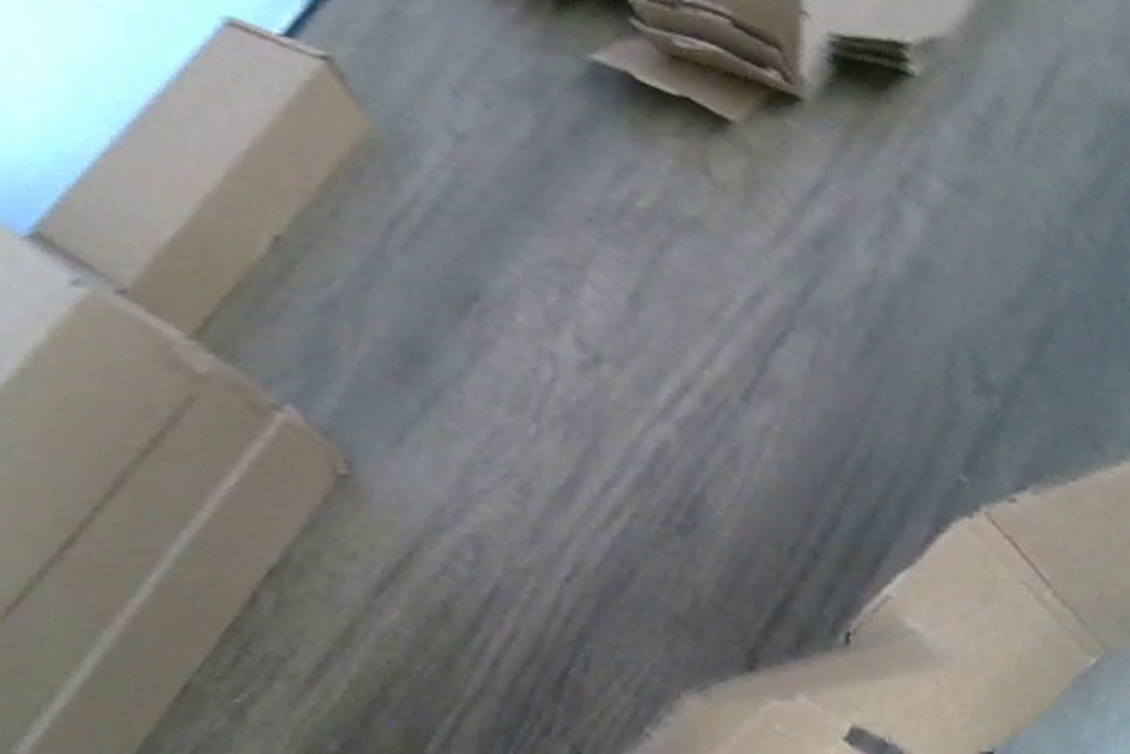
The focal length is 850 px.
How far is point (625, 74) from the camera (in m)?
0.492
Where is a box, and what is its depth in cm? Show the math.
Pixel: (240, 139)
Opposite edges: (142, 113), (278, 232)
Size in the image = √((278 − 142)² + (232 − 113)²) = 181 px
Real size ≈ 10.3 cm
Depth = focal length × real size / size in the image = 850 × 10.3 / 181 = 48.4 cm
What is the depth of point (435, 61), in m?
0.531
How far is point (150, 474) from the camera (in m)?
0.329
